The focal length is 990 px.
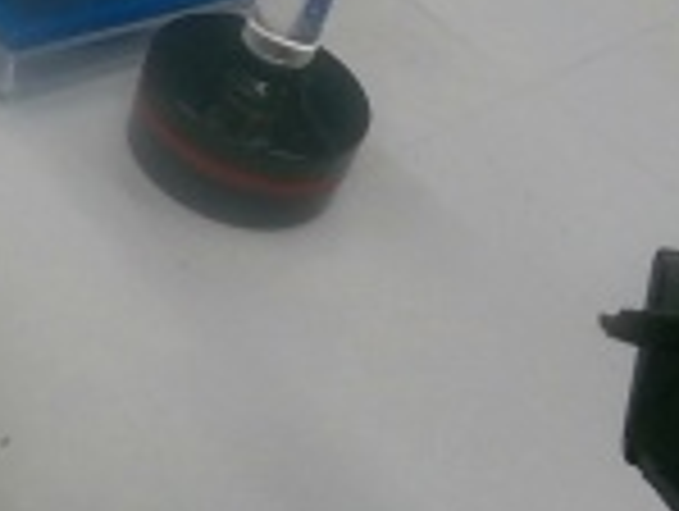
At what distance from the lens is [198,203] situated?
216 mm

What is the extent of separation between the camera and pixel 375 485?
18.5 cm

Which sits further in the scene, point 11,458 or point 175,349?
point 175,349

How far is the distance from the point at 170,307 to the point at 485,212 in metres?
0.099

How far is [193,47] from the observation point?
218 millimetres

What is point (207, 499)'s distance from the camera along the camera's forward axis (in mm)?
168

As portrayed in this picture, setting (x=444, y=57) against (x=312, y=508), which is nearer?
(x=312, y=508)

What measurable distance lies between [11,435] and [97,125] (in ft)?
0.291

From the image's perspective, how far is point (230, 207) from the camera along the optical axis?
0.709 feet

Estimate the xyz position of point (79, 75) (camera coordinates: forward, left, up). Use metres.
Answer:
(0.231, 0.062, 0.043)

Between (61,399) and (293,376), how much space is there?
47mm

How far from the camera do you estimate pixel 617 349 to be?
24.3 centimetres

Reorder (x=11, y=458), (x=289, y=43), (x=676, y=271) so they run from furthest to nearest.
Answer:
1. (x=289, y=43)
2. (x=11, y=458)
3. (x=676, y=271)

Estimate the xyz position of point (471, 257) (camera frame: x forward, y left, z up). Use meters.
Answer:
(0.245, -0.031, -0.001)

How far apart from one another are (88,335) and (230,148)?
51 mm

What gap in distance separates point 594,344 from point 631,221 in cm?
5.8

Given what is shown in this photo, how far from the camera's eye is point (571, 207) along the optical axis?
279mm

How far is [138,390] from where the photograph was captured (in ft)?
0.584

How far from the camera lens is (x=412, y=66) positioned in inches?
11.85

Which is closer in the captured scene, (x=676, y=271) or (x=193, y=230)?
(x=676, y=271)

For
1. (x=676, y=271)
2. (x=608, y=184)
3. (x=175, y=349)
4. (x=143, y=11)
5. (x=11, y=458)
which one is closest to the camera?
(x=676, y=271)

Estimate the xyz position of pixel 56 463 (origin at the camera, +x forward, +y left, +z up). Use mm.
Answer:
(161, 47, -35)
